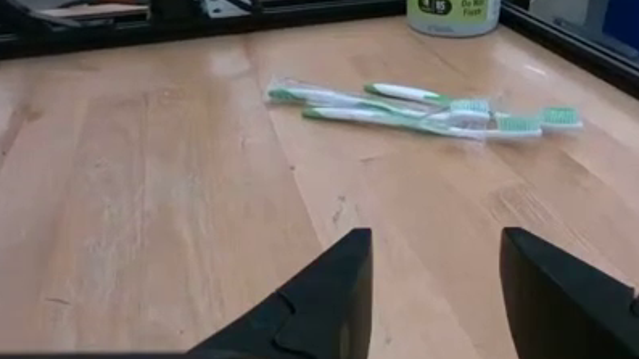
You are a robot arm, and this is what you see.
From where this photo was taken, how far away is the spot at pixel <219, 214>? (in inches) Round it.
roughly 13in
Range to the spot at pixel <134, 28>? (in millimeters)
roughly 571mm
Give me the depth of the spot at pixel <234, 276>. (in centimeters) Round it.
roughly 28cm
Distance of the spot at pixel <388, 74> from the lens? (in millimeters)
roughly 479mm
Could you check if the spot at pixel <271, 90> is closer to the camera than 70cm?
yes
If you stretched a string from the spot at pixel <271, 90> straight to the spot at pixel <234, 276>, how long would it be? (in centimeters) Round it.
roughly 22cm
